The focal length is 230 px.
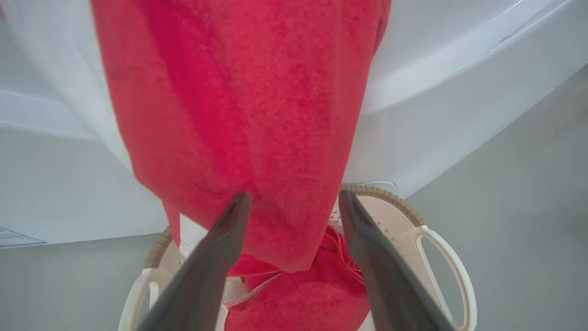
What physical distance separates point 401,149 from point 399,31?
123 millimetres

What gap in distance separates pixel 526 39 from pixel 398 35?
8.4cm

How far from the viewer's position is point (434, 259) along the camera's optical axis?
0.395 meters

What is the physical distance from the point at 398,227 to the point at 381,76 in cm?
17.9

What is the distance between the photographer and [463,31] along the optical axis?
13.8 cm

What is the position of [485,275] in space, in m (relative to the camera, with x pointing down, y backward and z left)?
(0.214, -0.403, -0.360)

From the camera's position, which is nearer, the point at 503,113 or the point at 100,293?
the point at 503,113

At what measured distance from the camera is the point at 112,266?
316 mm

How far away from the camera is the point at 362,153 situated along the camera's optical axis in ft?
0.727

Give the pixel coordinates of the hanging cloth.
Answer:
(248, 115)

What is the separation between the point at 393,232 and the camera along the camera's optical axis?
263 mm

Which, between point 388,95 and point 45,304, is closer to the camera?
point 388,95

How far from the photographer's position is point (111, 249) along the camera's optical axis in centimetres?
32.6

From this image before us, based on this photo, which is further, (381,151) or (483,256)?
(483,256)

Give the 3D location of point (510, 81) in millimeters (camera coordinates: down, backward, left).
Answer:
(-62, -168, -171)

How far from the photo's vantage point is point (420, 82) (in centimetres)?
16.0

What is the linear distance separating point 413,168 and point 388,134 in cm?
10.3

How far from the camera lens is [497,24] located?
0.435 ft
